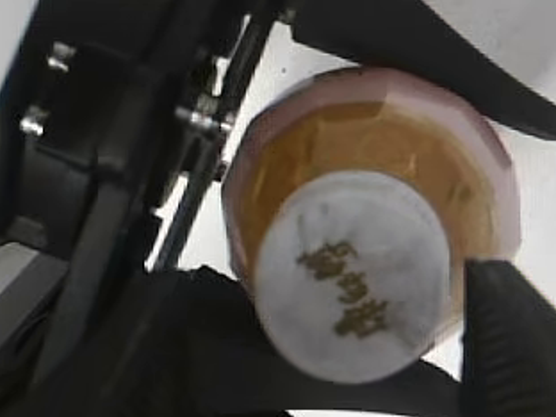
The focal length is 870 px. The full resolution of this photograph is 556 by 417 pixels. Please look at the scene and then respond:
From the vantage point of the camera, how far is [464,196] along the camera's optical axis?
16.4 cm

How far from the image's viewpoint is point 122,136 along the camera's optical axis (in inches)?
6.02

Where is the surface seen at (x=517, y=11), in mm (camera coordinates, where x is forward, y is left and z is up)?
(322, -91, 74)

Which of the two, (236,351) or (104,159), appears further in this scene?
(236,351)

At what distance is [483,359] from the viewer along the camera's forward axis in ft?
0.346

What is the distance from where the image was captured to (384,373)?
4.92 inches

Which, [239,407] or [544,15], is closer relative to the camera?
[239,407]

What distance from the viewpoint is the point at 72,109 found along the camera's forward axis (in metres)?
0.152

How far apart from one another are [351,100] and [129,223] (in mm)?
50

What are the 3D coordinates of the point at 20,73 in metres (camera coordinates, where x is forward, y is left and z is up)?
(0.155, 0.045, 0.024)

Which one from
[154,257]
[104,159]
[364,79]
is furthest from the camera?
[154,257]

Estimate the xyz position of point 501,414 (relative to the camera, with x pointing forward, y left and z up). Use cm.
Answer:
(9.9, -2.5, -2.3)

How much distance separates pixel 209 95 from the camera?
0.165 metres

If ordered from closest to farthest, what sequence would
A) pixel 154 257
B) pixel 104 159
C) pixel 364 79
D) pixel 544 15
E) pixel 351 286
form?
1. pixel 351 286
2. pixel 104 159
3. pixel 364 79
4. pixel 154 257
5. pixel 544 15

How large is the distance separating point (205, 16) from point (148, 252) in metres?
0.055

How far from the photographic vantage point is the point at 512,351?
3.69 inches

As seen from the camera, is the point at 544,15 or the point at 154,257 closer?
the point at 154,257

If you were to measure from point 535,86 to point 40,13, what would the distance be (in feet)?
0.717

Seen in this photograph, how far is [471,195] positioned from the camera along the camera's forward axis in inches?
6.52

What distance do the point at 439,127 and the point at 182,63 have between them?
0.050 metres

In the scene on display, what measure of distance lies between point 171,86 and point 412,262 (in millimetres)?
61

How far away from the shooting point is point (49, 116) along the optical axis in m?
0.152

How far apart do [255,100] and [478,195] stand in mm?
191
